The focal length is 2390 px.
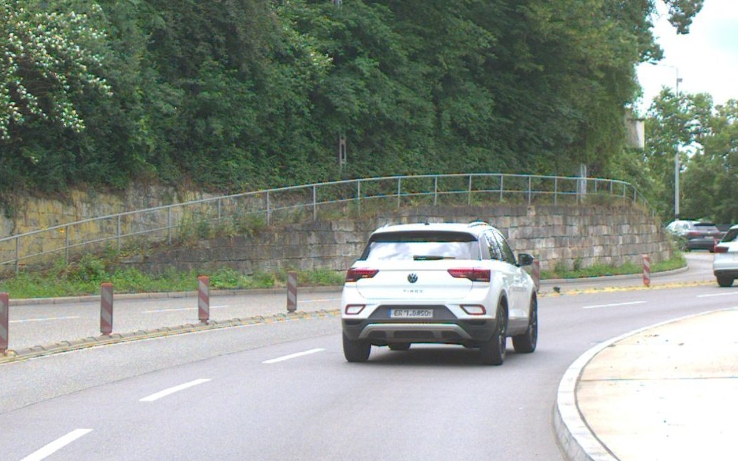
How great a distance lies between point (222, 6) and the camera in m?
53.0

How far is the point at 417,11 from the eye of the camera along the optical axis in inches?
2619

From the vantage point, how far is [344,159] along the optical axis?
193 ft

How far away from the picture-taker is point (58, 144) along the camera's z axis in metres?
47.9

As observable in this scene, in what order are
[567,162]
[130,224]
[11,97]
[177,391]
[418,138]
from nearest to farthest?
1. [177,391]
2. [11,97]
3. [130,224]
4. [418,138]
5. [567,162]

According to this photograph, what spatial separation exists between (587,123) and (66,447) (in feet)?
171

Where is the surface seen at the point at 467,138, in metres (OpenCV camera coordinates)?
(2.64, -2.46, 64.29)

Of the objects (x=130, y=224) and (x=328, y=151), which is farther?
(x=328, y=151)

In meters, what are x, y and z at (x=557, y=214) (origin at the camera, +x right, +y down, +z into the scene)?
(5.12, -0.45, 65.37)

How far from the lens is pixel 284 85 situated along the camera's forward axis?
5529cm

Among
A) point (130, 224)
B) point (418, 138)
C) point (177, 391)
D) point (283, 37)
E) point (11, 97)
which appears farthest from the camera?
point (418, 138)

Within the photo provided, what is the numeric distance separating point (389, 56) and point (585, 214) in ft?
35.3

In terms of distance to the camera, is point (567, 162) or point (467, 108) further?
point (567, 162)

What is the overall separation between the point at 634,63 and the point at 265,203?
1507 centimetres

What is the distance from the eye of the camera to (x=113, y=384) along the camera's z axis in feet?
74.8

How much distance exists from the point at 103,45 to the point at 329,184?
10.8m

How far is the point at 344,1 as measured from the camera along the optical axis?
59801 millimetres

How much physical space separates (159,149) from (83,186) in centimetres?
239

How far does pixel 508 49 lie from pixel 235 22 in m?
14.0

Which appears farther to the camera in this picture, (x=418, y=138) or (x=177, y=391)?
(x=418, y=138)

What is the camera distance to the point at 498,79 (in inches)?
2618

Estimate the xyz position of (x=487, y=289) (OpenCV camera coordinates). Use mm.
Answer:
(1255, 619, 25329)

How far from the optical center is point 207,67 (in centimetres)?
5316
